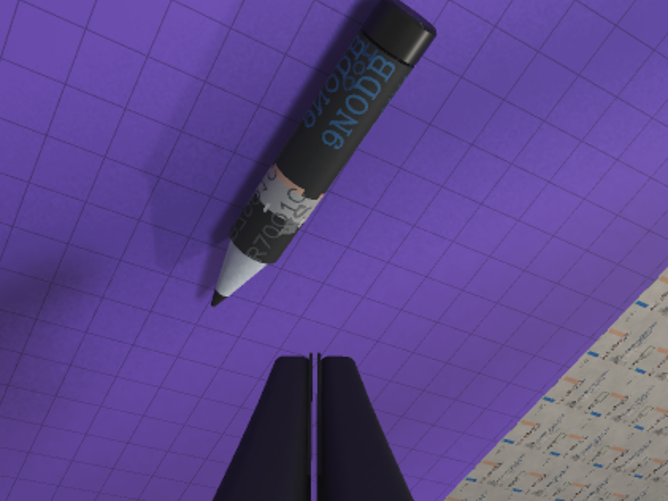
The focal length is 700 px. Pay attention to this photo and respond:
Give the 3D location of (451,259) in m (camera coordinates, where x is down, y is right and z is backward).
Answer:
(0.003, 0.044, -0.265)

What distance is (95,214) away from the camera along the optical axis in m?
0.226

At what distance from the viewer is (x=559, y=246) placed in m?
0.270

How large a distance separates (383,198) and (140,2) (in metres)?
0.101

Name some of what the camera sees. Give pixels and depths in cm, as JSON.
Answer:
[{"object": "marker", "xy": [326, 138], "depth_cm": 20.5}]

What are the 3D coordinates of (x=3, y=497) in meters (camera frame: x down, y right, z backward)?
(0.107, -0.143, -0.299)

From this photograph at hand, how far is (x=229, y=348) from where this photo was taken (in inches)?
10.67

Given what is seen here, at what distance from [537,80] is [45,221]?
16.5 cm

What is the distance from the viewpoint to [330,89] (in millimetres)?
202

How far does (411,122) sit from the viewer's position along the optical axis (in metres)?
0.227

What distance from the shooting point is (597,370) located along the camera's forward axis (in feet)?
5.754

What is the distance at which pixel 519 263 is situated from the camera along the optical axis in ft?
0.893

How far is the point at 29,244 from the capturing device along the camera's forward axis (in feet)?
0.749

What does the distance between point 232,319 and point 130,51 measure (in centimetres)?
10.7

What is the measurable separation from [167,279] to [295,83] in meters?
0.085
